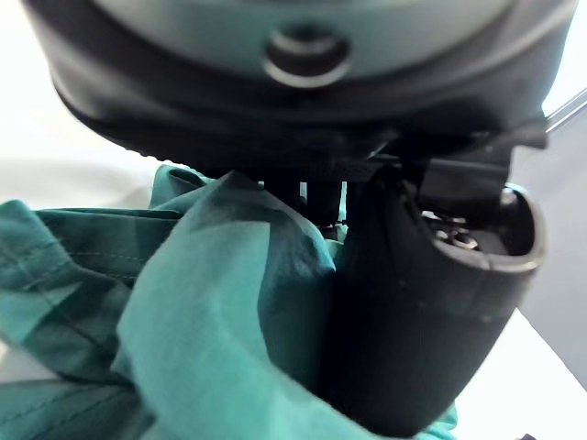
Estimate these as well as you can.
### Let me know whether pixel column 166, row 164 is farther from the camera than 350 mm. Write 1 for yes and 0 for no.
0

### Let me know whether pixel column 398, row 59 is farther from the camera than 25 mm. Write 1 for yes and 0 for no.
1

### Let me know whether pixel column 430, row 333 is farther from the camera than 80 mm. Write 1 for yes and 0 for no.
0

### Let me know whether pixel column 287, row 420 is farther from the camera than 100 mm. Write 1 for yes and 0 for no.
0

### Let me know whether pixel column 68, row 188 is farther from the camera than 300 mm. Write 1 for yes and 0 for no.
0

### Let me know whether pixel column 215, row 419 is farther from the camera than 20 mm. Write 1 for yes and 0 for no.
1

